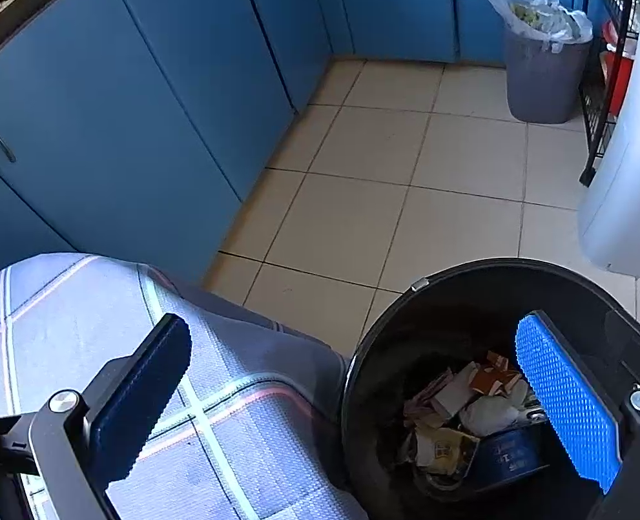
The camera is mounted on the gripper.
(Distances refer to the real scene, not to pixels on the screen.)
- line length the spot at pixel (305, 442) to the spot at pixel (546, 132): 111.8 cm
- the spot at pixel (158, 165) depth (from camera): 75.4 cm
- estimated 3D distance, the spot at pixel (125, 511) to the spot at pixel (318, 499): 11.7 cm
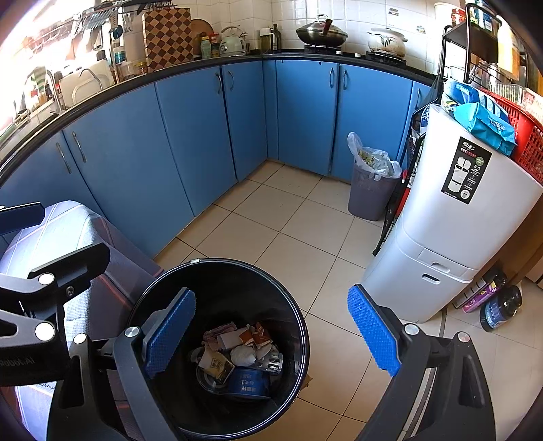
- line length the spot at pixel (149, 175) to the spot at pixel (410, 284): 102.4 cm
- the spot at pixel (139, 338) depth (from camera): 6.2 cm
- estimated 3D distance, the spot at pixel (229, 219) to the spot at pixel (139, 338): 103.6 cm
